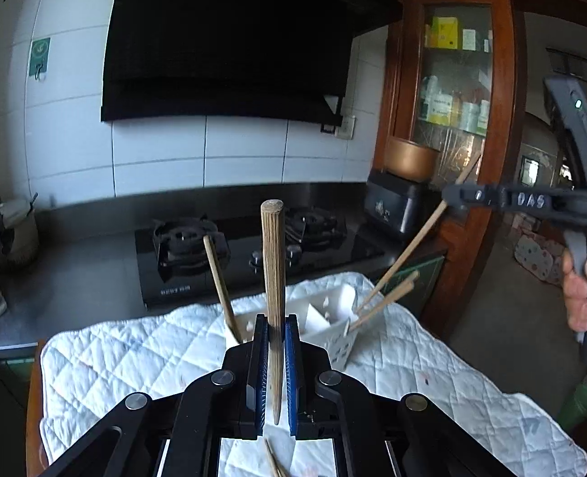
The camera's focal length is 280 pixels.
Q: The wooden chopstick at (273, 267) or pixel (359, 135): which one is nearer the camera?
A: the wooden chopstick at (273, 267)
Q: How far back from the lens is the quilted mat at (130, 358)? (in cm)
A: about 37.4 cm
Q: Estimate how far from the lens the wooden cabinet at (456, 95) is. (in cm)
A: about 97.0 cm
